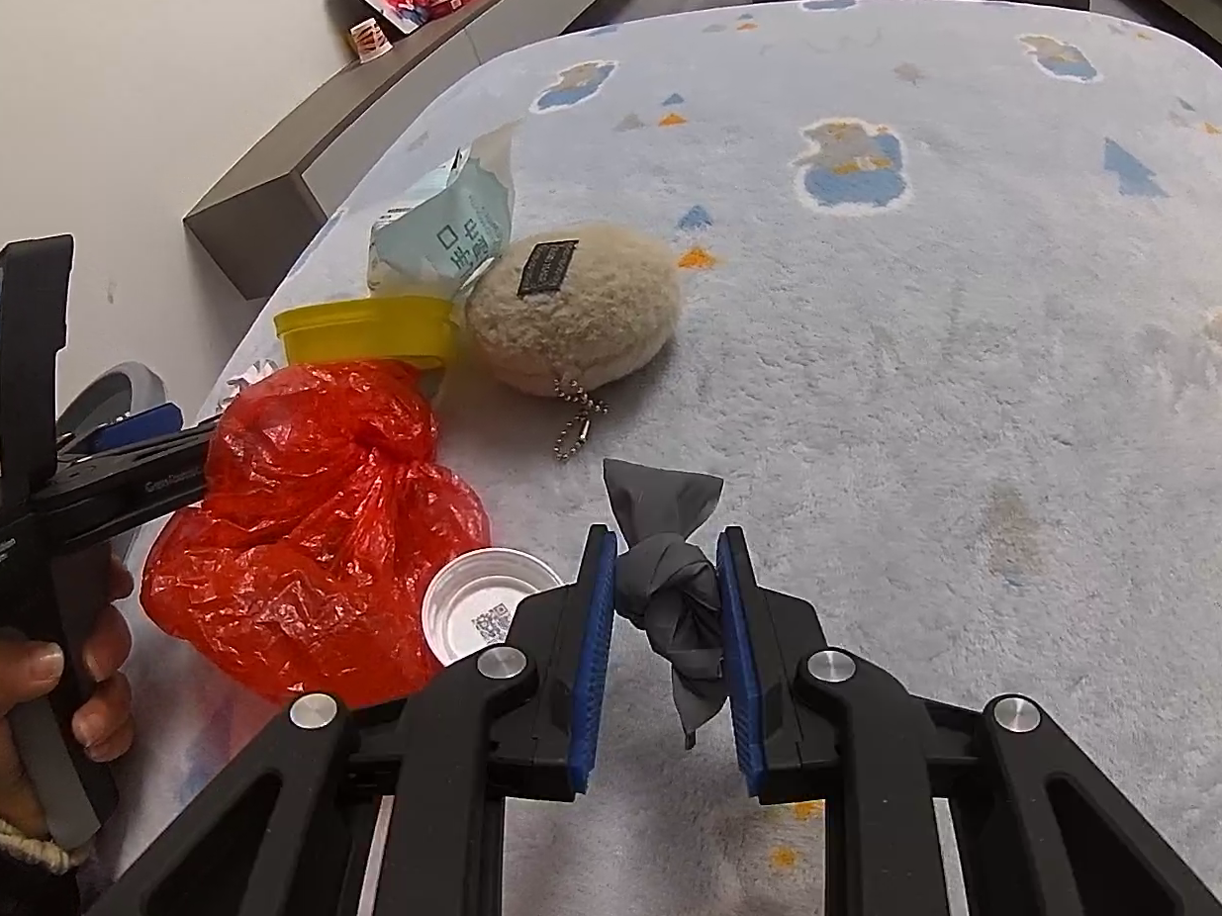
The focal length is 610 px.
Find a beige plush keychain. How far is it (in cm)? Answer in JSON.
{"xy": [574, 309], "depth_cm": 18.3}
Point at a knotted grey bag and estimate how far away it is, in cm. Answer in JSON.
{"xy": [668, 594], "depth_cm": 11.0}
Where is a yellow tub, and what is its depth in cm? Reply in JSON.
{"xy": [415, 330], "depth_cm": 19.2}
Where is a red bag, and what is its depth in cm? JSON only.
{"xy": [316, 540], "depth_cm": 15.0}
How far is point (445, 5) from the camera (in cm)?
105.1
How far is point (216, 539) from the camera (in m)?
0.137
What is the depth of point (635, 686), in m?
0.147
